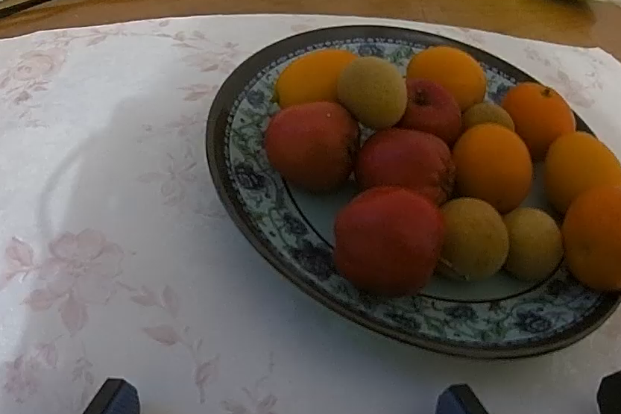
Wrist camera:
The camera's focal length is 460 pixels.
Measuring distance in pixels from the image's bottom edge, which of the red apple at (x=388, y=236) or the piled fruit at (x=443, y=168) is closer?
The red apple
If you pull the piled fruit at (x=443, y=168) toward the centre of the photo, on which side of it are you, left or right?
Left
